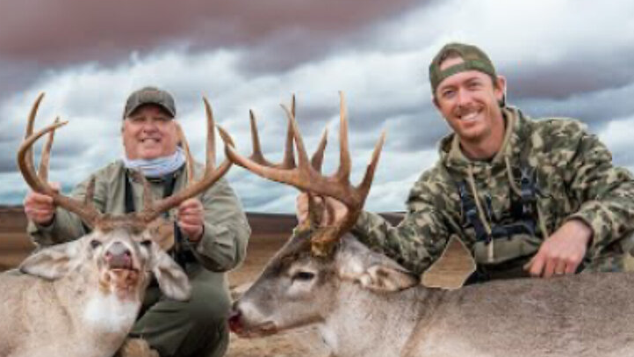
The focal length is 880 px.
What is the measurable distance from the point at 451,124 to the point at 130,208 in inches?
124

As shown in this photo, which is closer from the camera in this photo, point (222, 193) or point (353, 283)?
point (353, 283)

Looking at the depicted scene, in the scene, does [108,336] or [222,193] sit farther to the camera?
[222,193]

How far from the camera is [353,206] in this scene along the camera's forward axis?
578 centimetres

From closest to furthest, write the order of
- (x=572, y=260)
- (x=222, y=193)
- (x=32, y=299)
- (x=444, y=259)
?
(x=572, y=260), (x=32, y=299), (x=222, y=193), (x=444, y=259)

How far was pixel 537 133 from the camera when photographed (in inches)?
267

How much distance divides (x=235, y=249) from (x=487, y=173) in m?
2.30

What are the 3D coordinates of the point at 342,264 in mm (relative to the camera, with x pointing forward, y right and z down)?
(5724, 163, 559)

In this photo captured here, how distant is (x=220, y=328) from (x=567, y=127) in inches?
139

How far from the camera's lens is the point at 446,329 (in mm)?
5345

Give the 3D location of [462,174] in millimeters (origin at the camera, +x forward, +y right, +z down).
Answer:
(6852, 1129, -30)

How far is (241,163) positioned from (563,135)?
2476 mm

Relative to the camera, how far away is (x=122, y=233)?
666cm

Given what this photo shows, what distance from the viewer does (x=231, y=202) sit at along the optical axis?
818cm

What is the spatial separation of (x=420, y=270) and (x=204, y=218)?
202 cm

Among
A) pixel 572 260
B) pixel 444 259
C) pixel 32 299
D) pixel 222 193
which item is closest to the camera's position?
pixel 572 260

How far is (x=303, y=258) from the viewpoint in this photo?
5.77m

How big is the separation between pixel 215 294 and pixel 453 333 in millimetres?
3156

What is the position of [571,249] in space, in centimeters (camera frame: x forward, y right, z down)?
(570, 165, 46)

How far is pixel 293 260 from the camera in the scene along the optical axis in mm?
5772

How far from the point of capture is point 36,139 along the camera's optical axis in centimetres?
677

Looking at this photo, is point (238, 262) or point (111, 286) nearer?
point (111, 286)

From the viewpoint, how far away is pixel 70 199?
6897 millimetres
